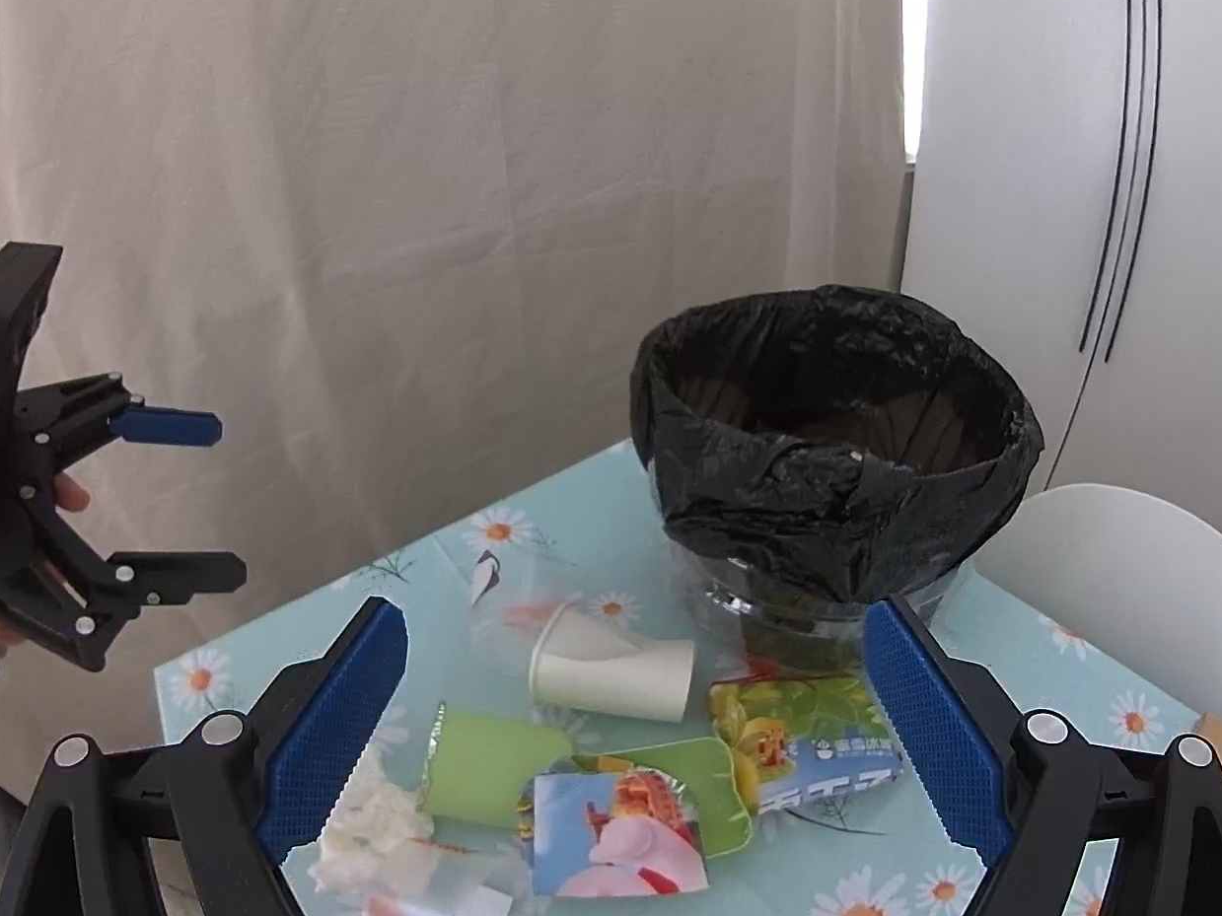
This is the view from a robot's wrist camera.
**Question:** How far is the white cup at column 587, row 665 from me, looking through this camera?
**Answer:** about 32.5 cm

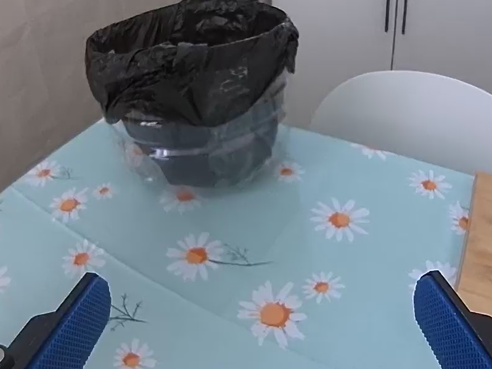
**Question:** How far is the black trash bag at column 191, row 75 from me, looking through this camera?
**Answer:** about 32.4 cm

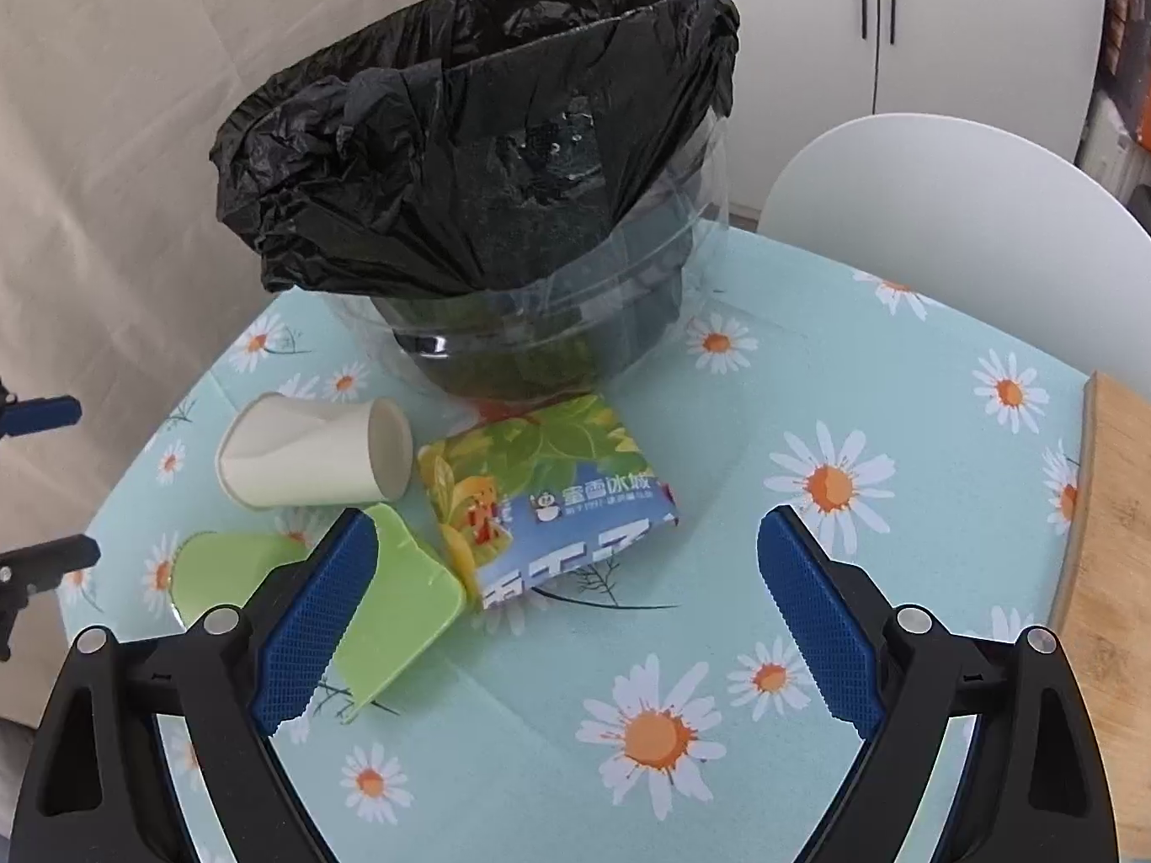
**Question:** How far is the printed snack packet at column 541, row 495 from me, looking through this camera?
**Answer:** about 20.9 cm

